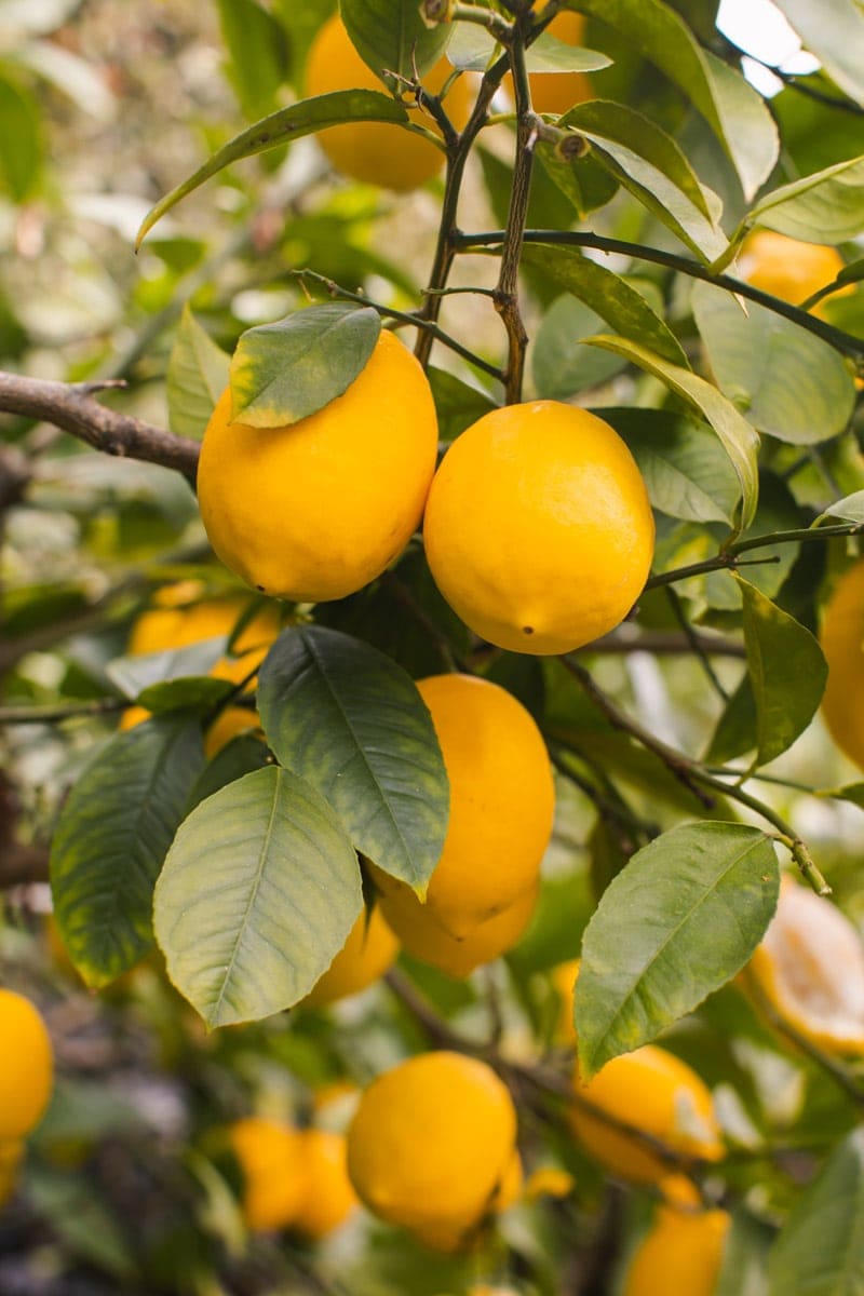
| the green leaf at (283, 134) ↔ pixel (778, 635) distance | 18.9 cm |
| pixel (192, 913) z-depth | 41.8 cm |
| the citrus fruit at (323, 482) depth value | 43.8 cm |
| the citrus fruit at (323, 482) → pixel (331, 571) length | 2.4 cm |
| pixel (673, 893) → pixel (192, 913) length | 12.3 cm |
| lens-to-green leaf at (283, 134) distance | 45.0 cm |
